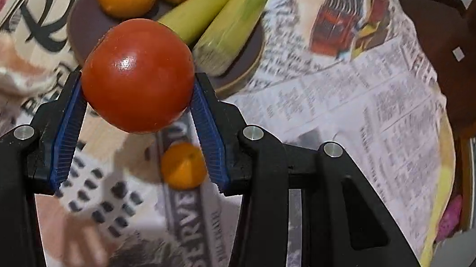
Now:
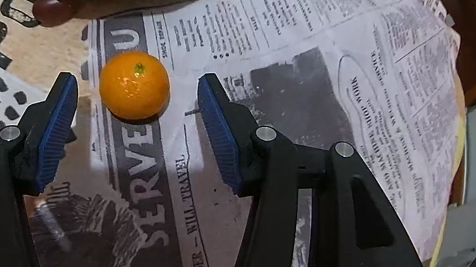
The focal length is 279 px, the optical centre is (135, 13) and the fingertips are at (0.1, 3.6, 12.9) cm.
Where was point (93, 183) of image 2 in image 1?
[156, 231]
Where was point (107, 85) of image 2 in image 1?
[164, 165]
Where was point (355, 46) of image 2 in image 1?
[347, 124]
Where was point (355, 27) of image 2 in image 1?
[349, 109]
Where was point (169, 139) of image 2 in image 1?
[207, 199]
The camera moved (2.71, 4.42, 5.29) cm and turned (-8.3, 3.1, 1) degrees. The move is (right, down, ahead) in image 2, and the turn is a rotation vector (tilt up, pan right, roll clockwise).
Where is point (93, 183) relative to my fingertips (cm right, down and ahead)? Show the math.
In image 1: (156, 231)
Lens distortion: too large to triangulate
Depth by eye ~ 11.1 cm
Right of the camera ~ -2.0 cm
Down from the camera ~ 7.9 cm
From the fingertips = (right, down, depth) - fingertips = (-2.0, 7.9, 11.1) - (0.1, 3.6, 12.9) = (-2.1, 4.3, -1.8) cm
Is that point where the fingertips would close? no
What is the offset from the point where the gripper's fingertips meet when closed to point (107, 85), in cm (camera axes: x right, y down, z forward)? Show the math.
In image 1: (164, 165)
Lens distortion: too large to triangulate
Depth by eye ~ 12.7 cm
Right of the camera = (x - centre x) * depth / focal length = (107 - 135) * 12.7 / 279 = -1.3 cm
Down from the camera = (y - centre y) * depth / focal length = (85 - 13) * 12.7 / 279 = 3.3 cm
From the fingertips = (right, down, depth) - fingertips = (-1.3, 3.3, 12.7) - (0.1, 3.6, 12.9) = (-1.4, -0.3, -0.2) cm
Is that point where the fingertips would close? yes
